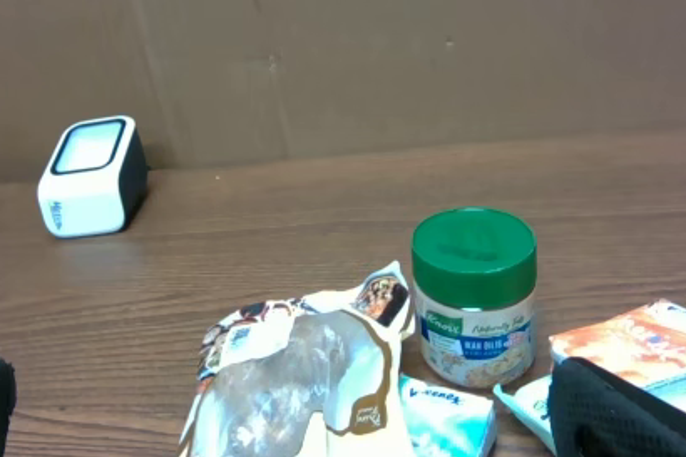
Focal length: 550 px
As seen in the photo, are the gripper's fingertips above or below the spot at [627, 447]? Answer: Above.
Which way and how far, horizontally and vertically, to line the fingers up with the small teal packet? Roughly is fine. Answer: Right 8 cm, down 14 cm.
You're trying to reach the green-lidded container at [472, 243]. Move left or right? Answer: Right.
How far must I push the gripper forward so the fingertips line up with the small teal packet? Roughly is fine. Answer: 12 cm.
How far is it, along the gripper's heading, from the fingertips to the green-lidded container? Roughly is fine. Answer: 18 cm.
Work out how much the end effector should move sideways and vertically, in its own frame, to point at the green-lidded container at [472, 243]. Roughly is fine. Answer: Right 10 cm, down 8 cm.
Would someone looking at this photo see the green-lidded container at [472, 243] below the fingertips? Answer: No.
